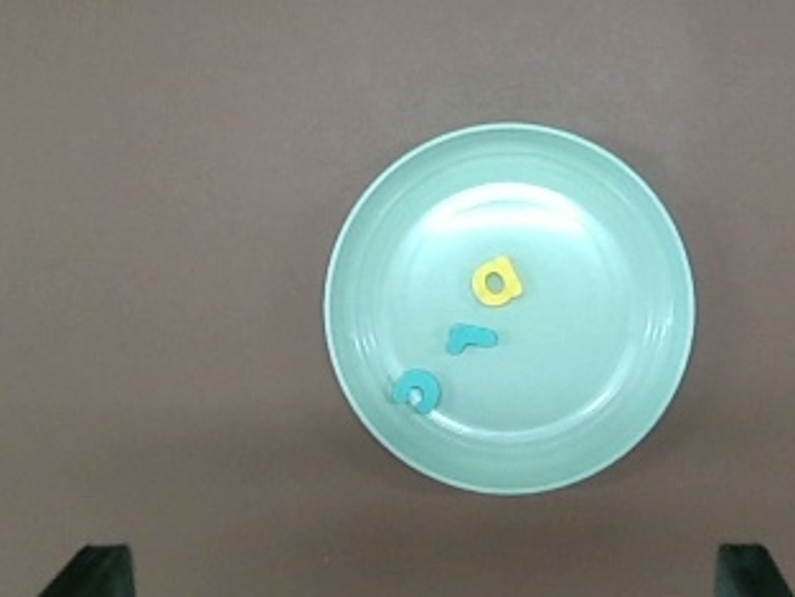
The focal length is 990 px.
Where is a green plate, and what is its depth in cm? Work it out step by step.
Pixel: (537, 410)
Edges: (326, 308), (692, 308)
Size in pixels = 692 − 326 = 366 px
Real size ≈ 19.6 cm
Depth = focal length × real size / size in pixels = 990 × 19.6 / 366 = 53.0 cm
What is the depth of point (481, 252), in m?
0.544
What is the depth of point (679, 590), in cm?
54.2
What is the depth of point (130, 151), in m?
0.556
